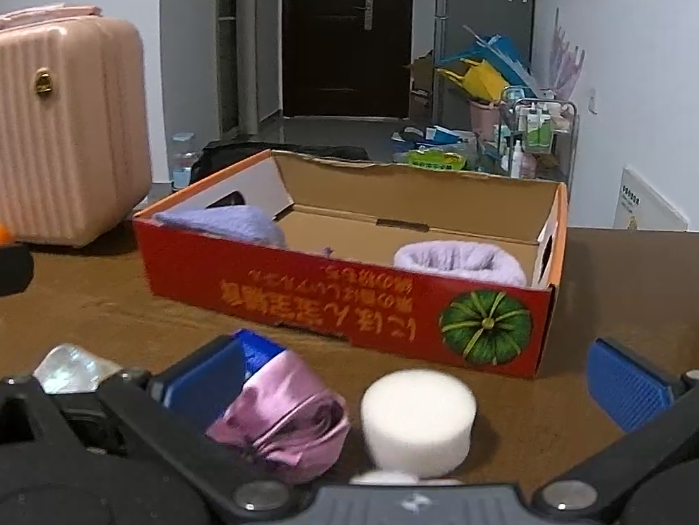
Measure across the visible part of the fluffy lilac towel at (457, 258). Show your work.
True span ≈ 9.3 cm
Edges: (399, 249), (521, 268)
Span in pixels = sqrt((521 - 399)^2 + (268 - 249)^2) = 123 px
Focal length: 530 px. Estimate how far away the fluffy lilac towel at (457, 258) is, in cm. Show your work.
Depth = focal length * true span / span in pixels = 530 * 9.3 / 123 = 40.1 cm
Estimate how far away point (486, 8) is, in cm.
281.1
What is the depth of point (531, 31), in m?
2.850
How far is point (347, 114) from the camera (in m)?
4.857
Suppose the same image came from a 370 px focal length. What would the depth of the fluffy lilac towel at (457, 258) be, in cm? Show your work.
Depth = focal length * true span / span in pixels = 370 * 9.3 / 123 = 28.0 cm
